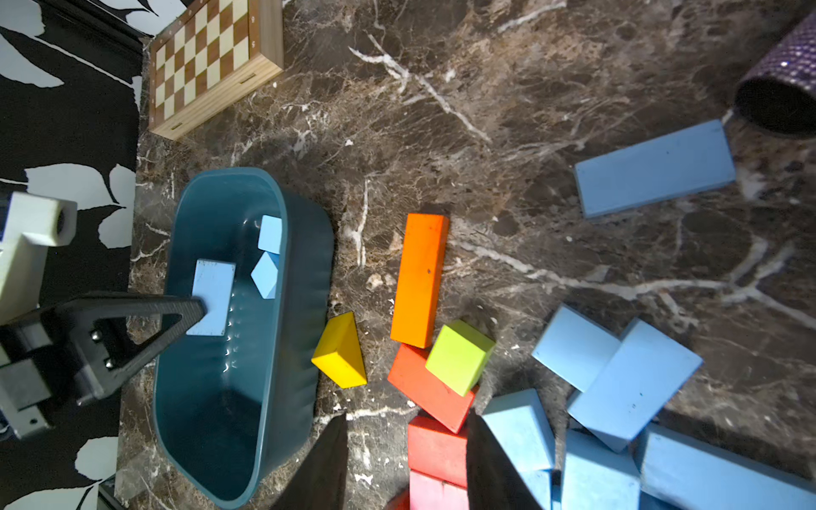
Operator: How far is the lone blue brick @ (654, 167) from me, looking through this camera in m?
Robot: Maybe 0.147 meters.
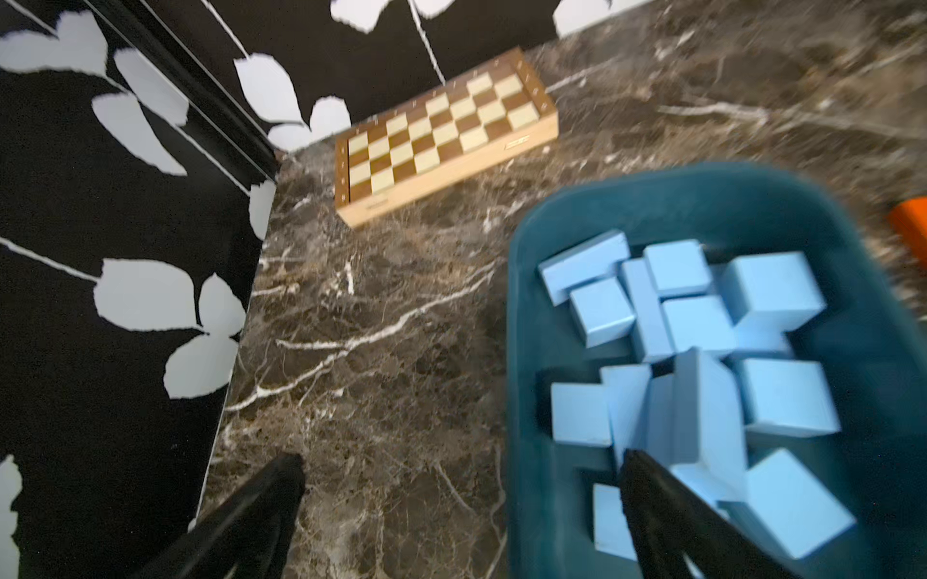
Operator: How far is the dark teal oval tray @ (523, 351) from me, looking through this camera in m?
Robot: Maybe 0.189 meters.
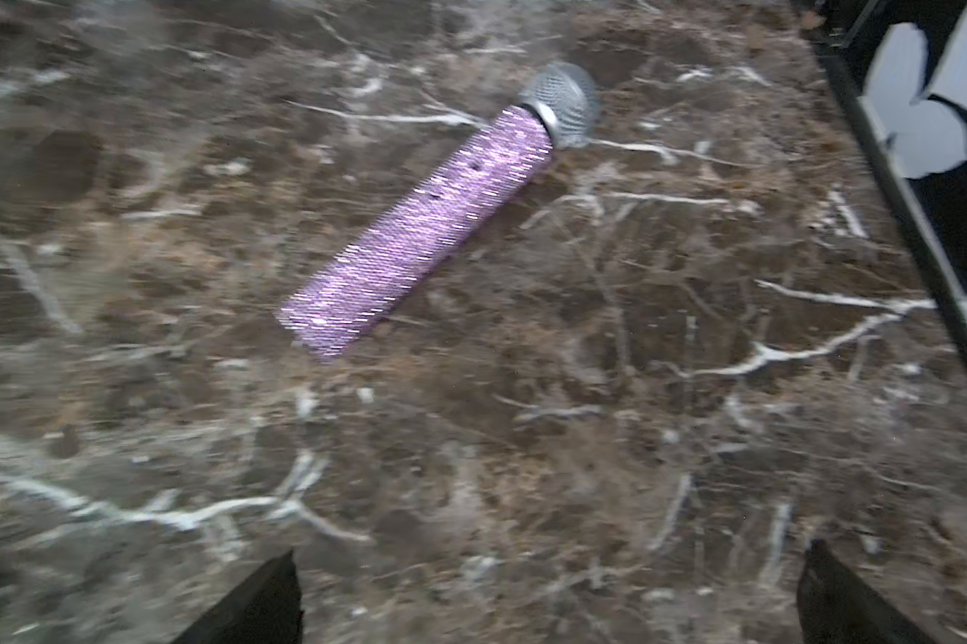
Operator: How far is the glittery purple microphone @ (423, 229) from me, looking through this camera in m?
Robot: Maybe 0.267 meters.
